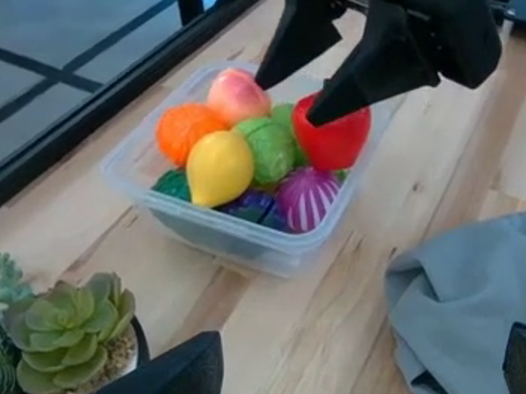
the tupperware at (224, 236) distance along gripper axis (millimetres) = 204
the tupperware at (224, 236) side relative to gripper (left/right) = left
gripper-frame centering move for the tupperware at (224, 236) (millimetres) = 69 left and 35 down
